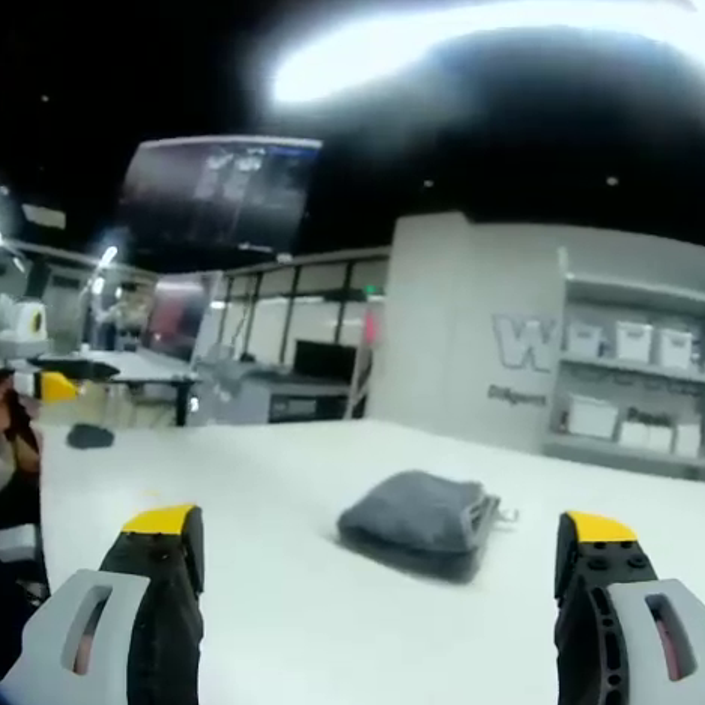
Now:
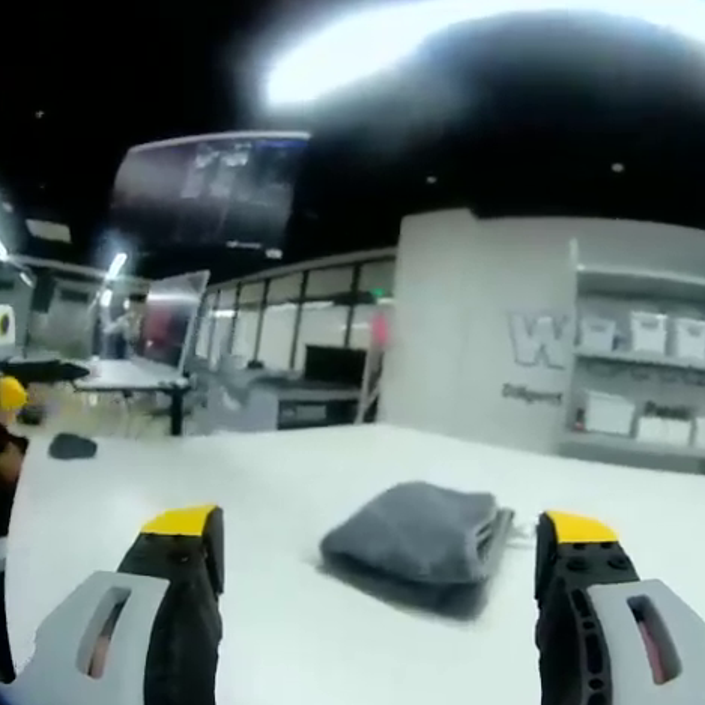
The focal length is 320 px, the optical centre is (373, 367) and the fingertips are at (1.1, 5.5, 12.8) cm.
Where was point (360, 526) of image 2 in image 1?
[370, 506]
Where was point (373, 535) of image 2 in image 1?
[383, 513]
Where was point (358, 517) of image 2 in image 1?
[368, 499]
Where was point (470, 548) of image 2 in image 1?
[465, 523]
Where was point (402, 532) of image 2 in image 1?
[406, 511]
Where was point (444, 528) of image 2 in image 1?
[441, 508]
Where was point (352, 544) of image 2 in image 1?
[365, 521]
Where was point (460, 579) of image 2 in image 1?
[457, 548]
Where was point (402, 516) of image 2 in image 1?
[405, 498]
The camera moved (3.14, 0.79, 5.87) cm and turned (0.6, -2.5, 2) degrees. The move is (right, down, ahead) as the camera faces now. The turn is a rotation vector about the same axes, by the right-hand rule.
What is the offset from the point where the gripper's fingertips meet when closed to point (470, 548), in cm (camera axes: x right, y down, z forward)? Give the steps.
Same point in image 1: (465, 523)
Lens distortion: too large to triangulate
Estimated depth ≈ 22.8 cm
Right of the camera ≈ 8.2 cm
Down from the camera ≈ 15.2 cm
Offset = (right, down, depth) − fingertips = (8.2, 15.2, 22.8) − (1.1, 5.5, 12.8) = (7.1, 9.7, 10.0) cm
Would the fingertips close on that exact spot? no
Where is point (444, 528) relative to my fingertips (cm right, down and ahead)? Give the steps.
Same point in image 1: (441, 508)
Lens distortion: large, but it has little effect on this depth
Without the rotation = (441, 508) rotated by (-0.6, 2.5, -2) degrees = (461, 511)
Shift in x = 461 − 444 = 17 px
Pixels from centre = 461 − 373 = 88 px
Depth = (focal length × move right − pixels from centre × move ahead) / shift = (320 × 3.14 − 88 × 5.87) / 17 = (1004.8 − 516.56) / 17 = 488.24 / 17 = 28.7 cm
Right of the camera ≈ 7.2 cm
Down from the camera ≈ 16.2 cm
Offset = (right, down, depth) − fingertips = (7.2, 16.2, 28.7) − (1.1, 5.5, 12.8) = (6.1, 10.7, 15.9) cm
Would the fingertips close on that exact spot? no
